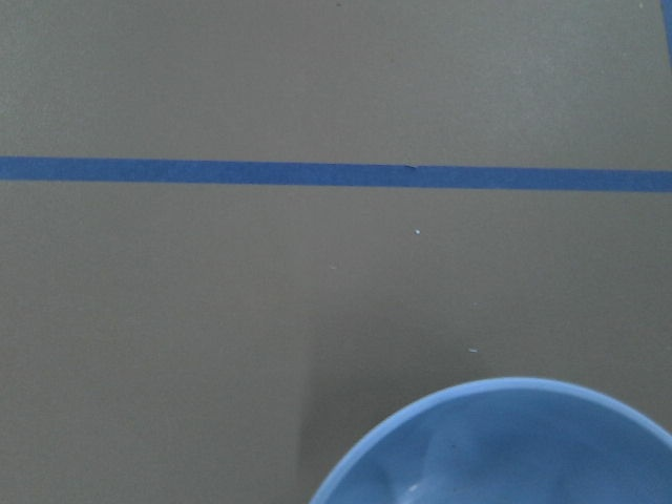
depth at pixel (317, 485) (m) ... 0.179
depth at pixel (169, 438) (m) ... 0.179
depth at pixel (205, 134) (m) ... 0.204
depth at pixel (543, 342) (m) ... 0.197
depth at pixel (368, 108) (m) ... 0.212
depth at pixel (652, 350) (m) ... 0.199
